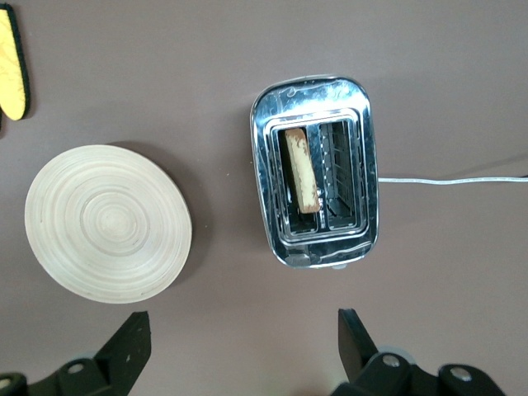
Quick check: width of the bread?
About 1.0 inches across.
From end to end, how long is the bread?
Somewhere around 4.1 inches.
Depth of the bread from the viewer?
Roughly 14.4 inches.
